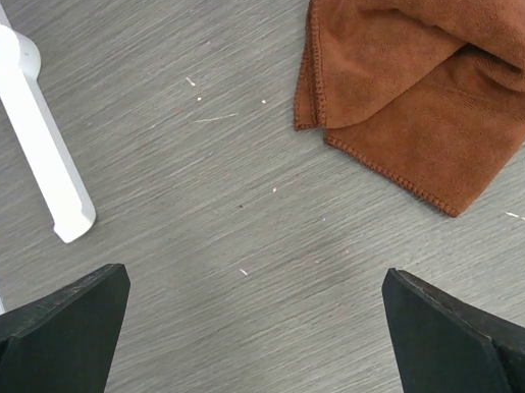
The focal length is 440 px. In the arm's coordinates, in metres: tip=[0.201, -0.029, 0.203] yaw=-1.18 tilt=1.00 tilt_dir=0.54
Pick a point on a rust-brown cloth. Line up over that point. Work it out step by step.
Rust-brown cloth: pixel (426, 87)
Where the gripper would land: (312, 274)
Error right in the picture ≈ 0.085 m
Error up in the picture ≈ 0.129 m
Picture right, in the arm's axes = (cos(yaw), sin(yaw)) = (cos(-1.18), sin(-1.18)) = (0.381, -0.925)
Picture up, in the arm's axes = (-sin(yaw), cos(yaw)) = (0.925, 0.381)
Move = error right * picture right + error up * picture up = 0.085 * (0.381, -0.925) + 0.129 * (0.925, 0.381) = (0.152, -0.029) m
Goal = tip + move = (0.201, -0.029) + (0.152, -0.029) = (0.353, -0.058) m
Length of the move = sqrt(0.152^2 + (-0.029)^2) = 0.155 m
Lined up before the move (within 0.02 m)? 0.155 >= 0.02, so no
